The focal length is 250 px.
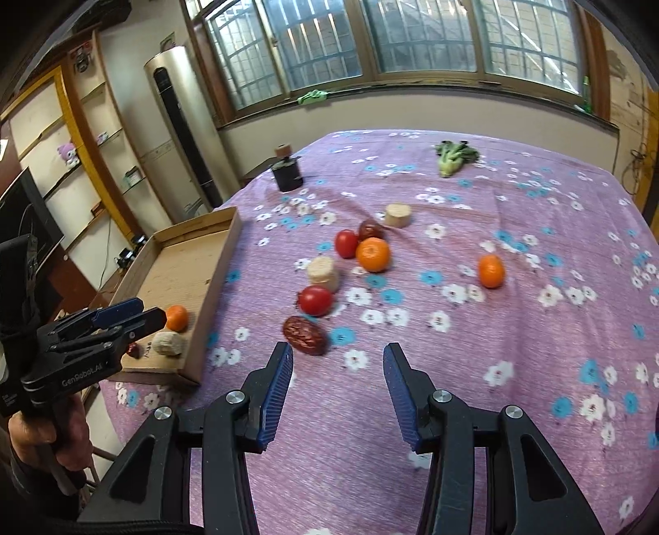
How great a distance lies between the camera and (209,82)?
4.596 ft

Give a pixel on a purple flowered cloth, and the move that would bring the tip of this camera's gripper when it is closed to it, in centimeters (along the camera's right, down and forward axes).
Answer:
[515, 350], offset (15.1, 2.0, 4.1)

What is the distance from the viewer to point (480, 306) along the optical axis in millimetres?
211

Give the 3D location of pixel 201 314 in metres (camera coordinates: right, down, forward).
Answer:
(-0.145, 0.033, 0.245)

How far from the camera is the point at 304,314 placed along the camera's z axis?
0.25 meters

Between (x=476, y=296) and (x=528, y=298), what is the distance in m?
0.06

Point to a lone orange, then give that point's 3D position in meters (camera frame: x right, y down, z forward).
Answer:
(491, 270), at (0.147, -0.013, 0.207)

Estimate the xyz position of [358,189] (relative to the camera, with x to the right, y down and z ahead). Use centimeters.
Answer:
(3.8, -15.8, 40.3)

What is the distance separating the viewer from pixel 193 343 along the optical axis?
224mm

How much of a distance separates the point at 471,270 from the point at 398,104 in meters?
1.26

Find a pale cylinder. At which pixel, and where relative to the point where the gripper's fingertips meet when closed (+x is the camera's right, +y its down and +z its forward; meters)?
(323, 273), offset (-0.013, -0.046, 0.120)

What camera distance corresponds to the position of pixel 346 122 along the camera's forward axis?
1291 millimetres

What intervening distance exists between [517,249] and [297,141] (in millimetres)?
1681

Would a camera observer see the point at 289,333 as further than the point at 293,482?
Yes

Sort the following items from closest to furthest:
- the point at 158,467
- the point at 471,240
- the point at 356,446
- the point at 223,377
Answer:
the point at 158,467 < the point at 356,446 < the point at 223,377 < the point at 471,240

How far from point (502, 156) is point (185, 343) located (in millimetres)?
673

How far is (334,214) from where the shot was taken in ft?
1.19

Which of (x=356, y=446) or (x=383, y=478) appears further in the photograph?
(x=356, y=446)

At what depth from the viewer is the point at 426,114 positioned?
1.03m

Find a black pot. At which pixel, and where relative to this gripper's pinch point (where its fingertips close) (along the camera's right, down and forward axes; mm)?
(287,175), offset (-97, -251, 332)

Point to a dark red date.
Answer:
(304, 329)

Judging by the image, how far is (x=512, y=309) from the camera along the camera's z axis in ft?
0.64

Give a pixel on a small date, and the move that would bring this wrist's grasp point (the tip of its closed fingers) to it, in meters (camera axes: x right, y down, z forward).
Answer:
(133,350), offset (-0.261, 0.049, 0.112)
